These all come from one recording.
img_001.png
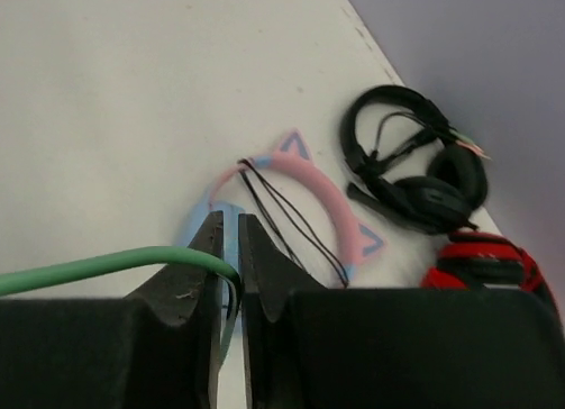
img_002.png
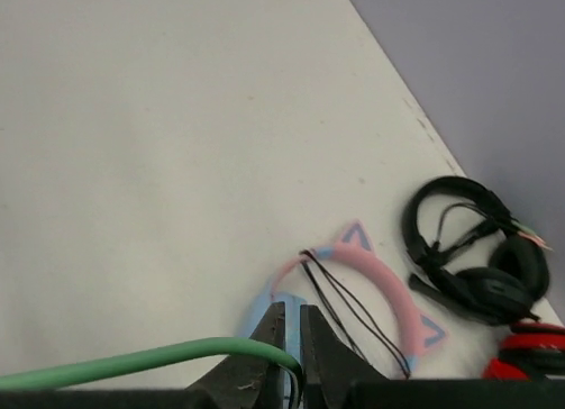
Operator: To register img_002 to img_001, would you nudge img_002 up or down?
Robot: Up
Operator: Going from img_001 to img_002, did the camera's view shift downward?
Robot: No
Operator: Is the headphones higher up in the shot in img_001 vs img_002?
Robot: Yes
